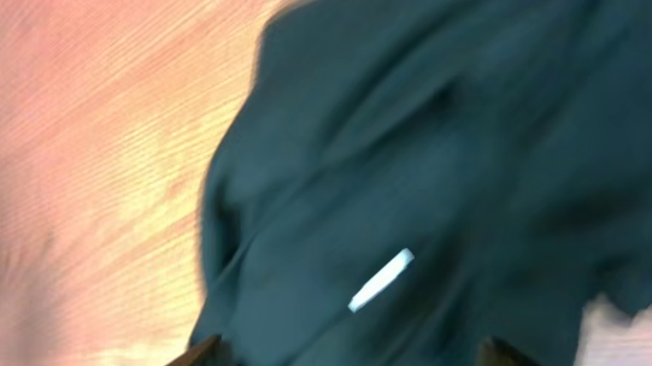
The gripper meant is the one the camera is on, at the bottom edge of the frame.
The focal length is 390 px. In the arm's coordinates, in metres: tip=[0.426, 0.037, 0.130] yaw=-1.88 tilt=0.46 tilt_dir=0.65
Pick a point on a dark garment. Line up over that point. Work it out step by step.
Dark garment: pixel (499, 135)
Where the gripper would land: (444, 239)
Error right in the picture ~ 0.026 m
Error up in the picture ~ 0.056 m
Picture right, in the arm's axes = (cos(yaw), sin(yaw)) = (cos(-1.88), sin(-1.88)) = (-0.304, -0.953)
Picture up, in the arm's axes = (-sin(yaw), cos(yaw)) = (0.953, -0.304)
Move = error right * picture right + error up * picture up = 0.026 * (-0.304, -0.953) + 0.056 * (0.953, -0.304) = (0.045, -0.042) m
New position = tip + move = (0.426, 0.037) + (0.045, -0.042) = (0.471, -0.005) m
Distance to move = sqrt(0.045**2 + (-0.042)**2) = 0.062 m
Already lined up (within 0.02 m)? 0.062 >= 0.02, so no
